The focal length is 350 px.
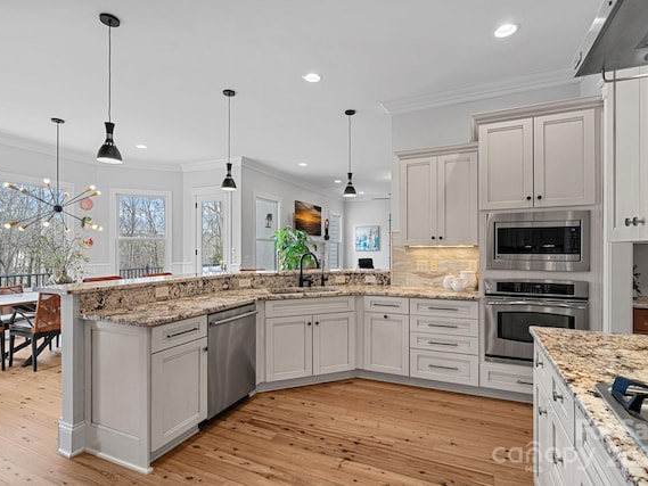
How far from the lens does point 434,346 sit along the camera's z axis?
3.22m

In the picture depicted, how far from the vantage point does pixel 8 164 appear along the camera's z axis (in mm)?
5112

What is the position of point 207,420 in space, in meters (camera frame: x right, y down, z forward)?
(-0.88, 1.35, 2.69)

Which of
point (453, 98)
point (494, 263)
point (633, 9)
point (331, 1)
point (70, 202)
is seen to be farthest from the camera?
point (70, 202)

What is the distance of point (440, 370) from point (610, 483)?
251cm

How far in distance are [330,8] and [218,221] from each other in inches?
193

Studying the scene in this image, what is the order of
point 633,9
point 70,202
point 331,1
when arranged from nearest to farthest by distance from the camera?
point 633,9, point 331,1, point 70,202

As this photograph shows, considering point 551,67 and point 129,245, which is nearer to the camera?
point 551,67

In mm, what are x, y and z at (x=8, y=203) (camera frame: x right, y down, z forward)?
(-4541, -573, 5136)

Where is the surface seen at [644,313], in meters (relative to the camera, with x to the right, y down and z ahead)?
(2.45, 0.54, 2.65)

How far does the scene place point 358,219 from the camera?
1113cm

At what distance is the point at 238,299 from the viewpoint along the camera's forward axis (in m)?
2.97

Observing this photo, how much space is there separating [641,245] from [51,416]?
5.22 m

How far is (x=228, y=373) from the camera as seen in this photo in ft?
9.09

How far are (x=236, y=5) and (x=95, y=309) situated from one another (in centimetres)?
223

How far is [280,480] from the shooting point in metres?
2.01

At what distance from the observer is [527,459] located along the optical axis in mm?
2164

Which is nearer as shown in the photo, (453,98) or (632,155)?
(632,155)

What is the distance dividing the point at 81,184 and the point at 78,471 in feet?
17.5

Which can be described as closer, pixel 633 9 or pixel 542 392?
pixel 633 9

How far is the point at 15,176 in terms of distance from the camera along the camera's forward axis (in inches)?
203

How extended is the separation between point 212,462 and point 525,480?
72.4 inches

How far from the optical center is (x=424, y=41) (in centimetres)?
275
